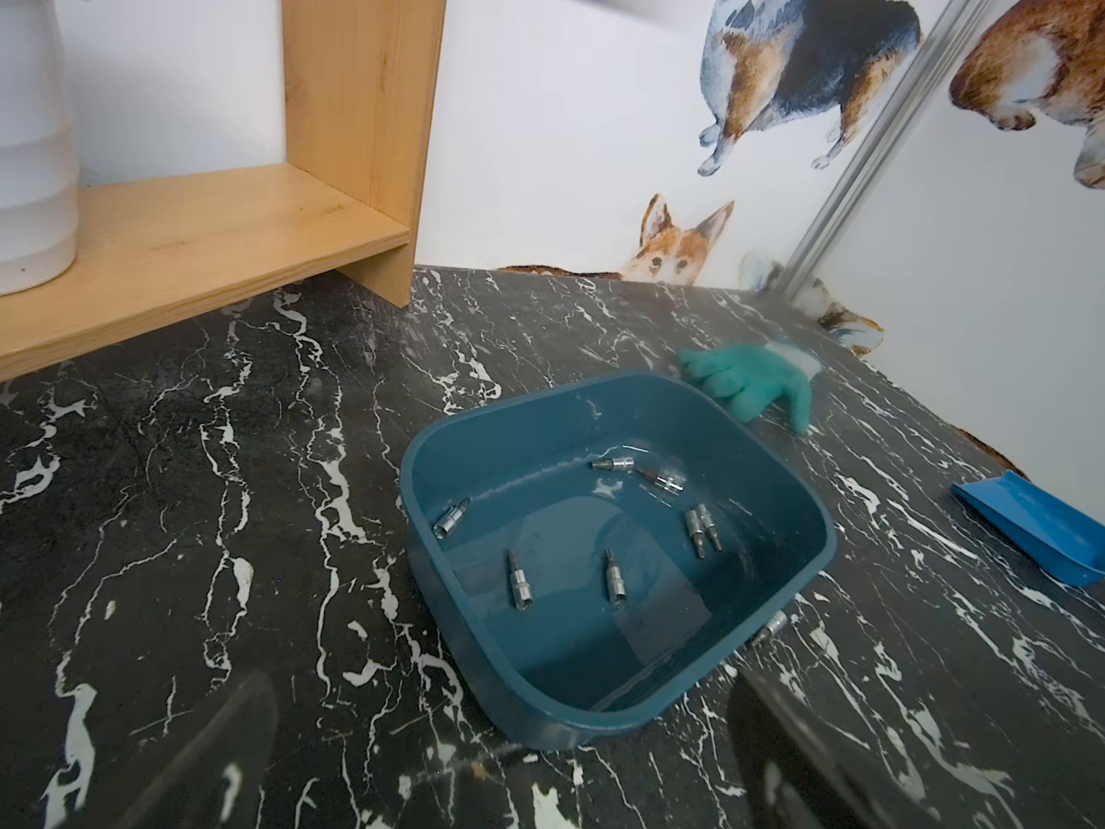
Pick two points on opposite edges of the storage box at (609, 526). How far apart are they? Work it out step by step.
True span ≈ 17.1 cm
Edges: (539, 392), (693, 686)
Span in pixels = sqrt((693 - 539)^2 + (686 - 392)^2) = 332 px
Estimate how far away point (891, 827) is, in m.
0.06
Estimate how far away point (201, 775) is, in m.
0.07
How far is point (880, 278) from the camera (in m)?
0.71
